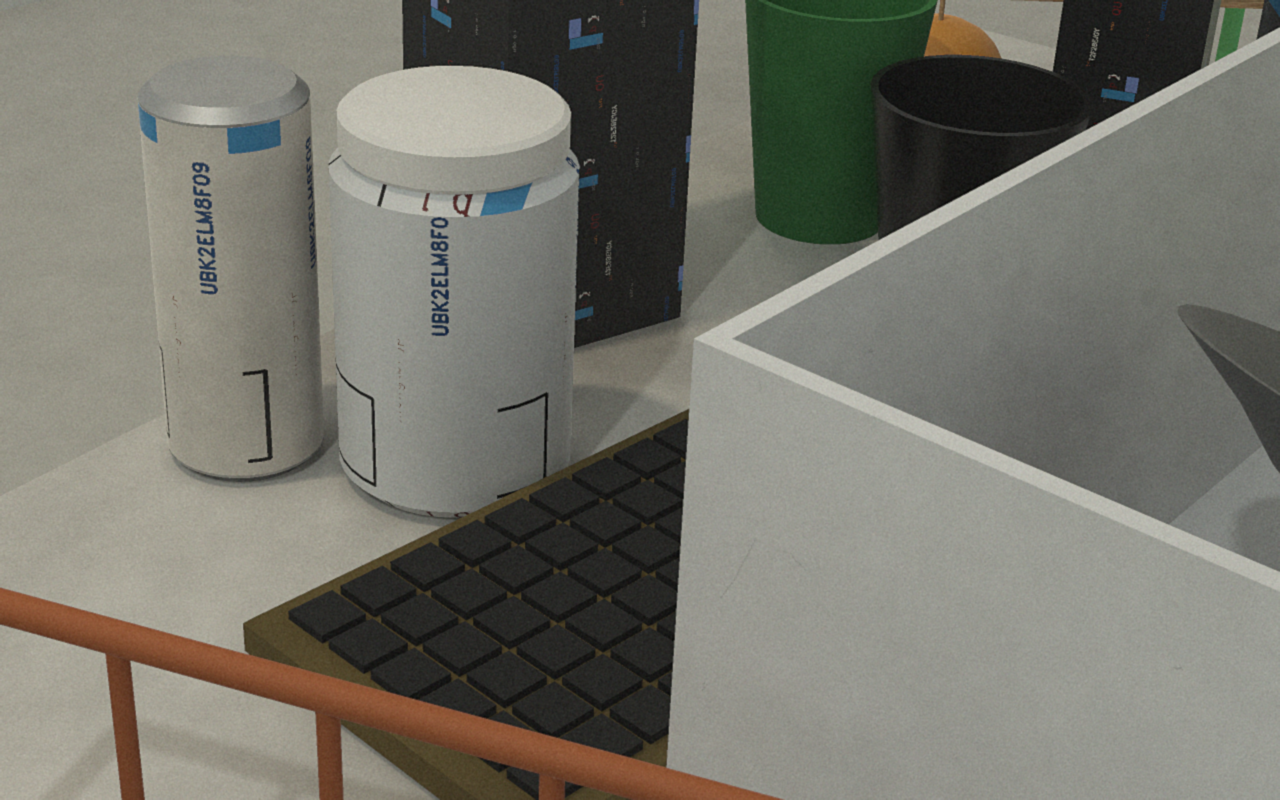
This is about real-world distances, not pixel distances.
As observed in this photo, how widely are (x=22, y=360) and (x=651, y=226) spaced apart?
1.35 metres

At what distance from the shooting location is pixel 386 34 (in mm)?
2818

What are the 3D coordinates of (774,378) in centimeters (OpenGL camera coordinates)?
(2.7, 0.4, -40.6)

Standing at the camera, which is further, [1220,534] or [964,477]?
[1220,534]

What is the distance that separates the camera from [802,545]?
0.42m

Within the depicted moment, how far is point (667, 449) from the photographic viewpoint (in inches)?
26.49

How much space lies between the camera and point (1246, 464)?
708mm

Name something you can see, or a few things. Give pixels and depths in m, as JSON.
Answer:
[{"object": "jar", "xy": [453, 285], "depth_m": 0.613}]

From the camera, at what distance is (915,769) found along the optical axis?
16.51 inches

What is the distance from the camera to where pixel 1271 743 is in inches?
14.09

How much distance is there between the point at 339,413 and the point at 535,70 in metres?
0.14

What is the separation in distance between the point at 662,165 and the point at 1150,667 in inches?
16.34

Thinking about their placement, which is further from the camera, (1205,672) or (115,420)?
(115,420)

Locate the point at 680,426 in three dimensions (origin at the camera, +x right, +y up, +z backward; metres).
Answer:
(0.014, -0.009, -0.686)

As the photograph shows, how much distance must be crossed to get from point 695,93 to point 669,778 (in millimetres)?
2323

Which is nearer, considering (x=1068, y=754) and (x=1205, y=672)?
(x=1205, y=672)

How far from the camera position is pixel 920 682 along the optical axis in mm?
409

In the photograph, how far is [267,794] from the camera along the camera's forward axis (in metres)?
0.54
